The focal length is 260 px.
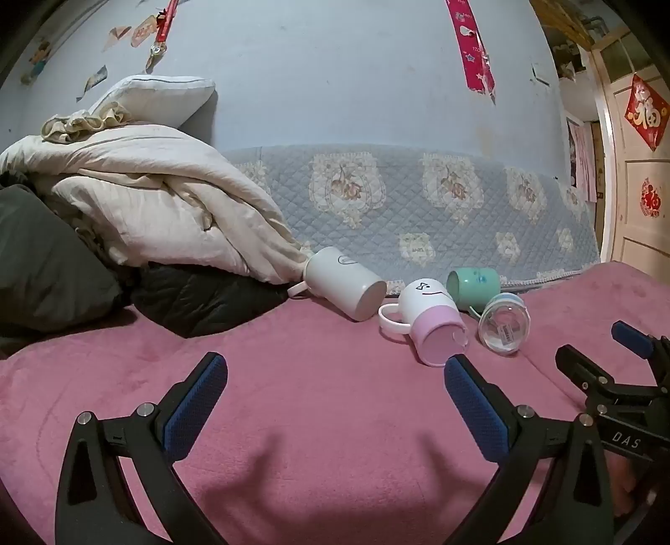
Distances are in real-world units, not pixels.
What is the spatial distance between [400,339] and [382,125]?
0.62 metres

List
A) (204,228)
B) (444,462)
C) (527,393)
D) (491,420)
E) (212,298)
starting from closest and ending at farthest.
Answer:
(491,420), (444,462), (527,393), (212,298), (204,228)

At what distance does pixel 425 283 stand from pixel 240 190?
0.32m

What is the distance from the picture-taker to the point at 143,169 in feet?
0.92

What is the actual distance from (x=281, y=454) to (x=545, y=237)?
34.53 inches

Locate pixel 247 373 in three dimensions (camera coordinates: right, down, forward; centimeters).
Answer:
(-8.6, 9.4, 23.8)

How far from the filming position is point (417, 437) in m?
0.16

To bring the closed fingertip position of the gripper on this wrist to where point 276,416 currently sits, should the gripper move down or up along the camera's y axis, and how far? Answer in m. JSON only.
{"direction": "down", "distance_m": 0.075}

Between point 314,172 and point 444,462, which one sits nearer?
point 444,462

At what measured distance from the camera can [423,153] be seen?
60.3 centimetres

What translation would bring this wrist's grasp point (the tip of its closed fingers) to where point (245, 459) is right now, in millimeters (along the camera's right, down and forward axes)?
(-60, 88, 7)

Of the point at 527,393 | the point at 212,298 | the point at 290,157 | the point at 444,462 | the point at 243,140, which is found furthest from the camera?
the point at 243,140

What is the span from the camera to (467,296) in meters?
0.42

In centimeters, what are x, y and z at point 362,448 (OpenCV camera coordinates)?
(2.1, 12.0, 15.5)

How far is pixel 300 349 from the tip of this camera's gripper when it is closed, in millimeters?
174

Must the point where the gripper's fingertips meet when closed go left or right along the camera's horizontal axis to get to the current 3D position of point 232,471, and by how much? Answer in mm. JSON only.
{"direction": "left", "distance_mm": 66}

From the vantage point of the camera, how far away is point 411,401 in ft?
0.68

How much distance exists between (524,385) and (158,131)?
685 mm

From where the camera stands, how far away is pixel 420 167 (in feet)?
1.98

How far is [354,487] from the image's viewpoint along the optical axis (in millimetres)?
122

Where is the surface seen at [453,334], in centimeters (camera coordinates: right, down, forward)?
(13.0, 5.9, 25.4)

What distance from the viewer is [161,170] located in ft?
0.98

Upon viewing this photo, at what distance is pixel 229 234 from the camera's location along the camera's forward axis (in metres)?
0.37

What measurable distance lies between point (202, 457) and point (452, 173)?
75.0cm

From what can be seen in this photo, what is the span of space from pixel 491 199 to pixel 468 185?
0.271 feet

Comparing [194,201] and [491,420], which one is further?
[194,201]

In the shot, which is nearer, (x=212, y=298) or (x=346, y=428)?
(x=346, y=428)
